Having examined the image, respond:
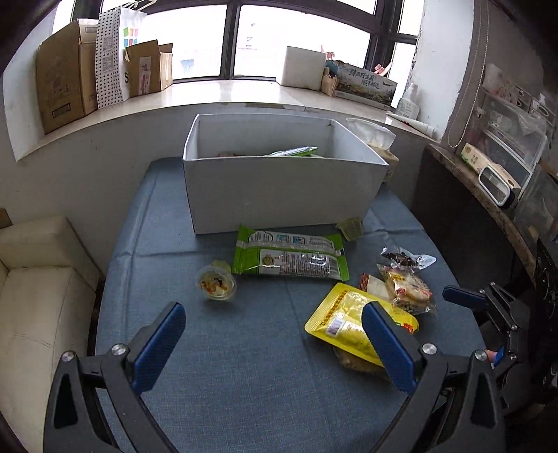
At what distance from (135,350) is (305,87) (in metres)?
0.924

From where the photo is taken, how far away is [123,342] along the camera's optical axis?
0.179m

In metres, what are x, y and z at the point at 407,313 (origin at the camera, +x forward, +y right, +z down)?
(0.213, 0.159, 0.087)

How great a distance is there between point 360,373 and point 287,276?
151 mm

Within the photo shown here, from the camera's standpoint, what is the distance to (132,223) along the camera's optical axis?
296mm

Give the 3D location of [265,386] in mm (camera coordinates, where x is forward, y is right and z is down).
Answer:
(179, -10, 145)

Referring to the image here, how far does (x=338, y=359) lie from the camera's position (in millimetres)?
203

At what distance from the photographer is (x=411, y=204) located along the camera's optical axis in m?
0.770

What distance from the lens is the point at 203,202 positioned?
0.849 ft

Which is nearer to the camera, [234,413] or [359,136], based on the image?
[234,413]

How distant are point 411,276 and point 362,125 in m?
0.341

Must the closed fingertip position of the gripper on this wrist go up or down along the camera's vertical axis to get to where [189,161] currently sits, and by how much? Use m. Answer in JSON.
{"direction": "up", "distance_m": 0.123}

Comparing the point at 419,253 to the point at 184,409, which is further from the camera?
the point at 419,253

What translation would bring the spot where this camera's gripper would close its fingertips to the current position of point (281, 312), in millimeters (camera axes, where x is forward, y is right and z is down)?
(107, 7, 47)

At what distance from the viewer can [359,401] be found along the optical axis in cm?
17.1

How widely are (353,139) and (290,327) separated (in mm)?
341

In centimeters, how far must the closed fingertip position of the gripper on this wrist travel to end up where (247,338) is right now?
11.1

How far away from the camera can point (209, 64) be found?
684 mm

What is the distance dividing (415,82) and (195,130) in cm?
89.3

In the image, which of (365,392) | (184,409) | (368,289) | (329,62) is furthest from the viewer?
(329,62)

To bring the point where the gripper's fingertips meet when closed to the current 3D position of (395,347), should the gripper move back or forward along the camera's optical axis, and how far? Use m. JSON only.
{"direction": "back", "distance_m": 0.059}

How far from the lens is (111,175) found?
42.7 centimetres

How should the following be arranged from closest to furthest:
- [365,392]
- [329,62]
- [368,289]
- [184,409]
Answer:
1. [184,409]
2. [365,392]
3. [368,289]
4. [329,62]

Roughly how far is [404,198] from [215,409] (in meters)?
0.882

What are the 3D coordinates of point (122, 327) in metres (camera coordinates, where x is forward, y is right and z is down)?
(0.190, -0.179, 0.100)

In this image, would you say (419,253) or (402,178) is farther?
(402,178)

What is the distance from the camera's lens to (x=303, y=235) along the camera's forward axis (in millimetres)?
302
